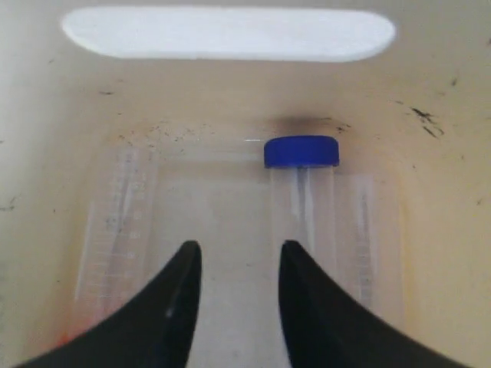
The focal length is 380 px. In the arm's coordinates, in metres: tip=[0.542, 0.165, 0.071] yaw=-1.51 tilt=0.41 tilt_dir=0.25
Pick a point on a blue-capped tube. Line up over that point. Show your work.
Blue-capped tube: at (301, 202)
Spot straight below the gripper: (251, 238)
Offset right in the picture: about 0.024 m
Offset up in the picture: about 0.019 m
Picture right, in the arm's axes = (cos(yaw), sin(yaw)) = (cos(-1.51), sin(-1.51)) = (0.061, -0.998)
Picture up, in the arm's axes = (-sin(yaw), cos(yaw)) = (0.998, 0.061)
Move = offset right * picture right + offset up * picture up = 0.024 * (0.061, -0.998) + 0.019 * (0.998, 0.061) = (0.020, -0.023) m
New position = tip + move = (0.542, 0.165) + (0.020, -0.023) = (0.562, 0.142) m
Length of the move = sqrt(0.020^2 + (-0.023)^2) = 0.030 m
Lined up before the move (within 0.02 m)? 0.030 >= 0.02, so no
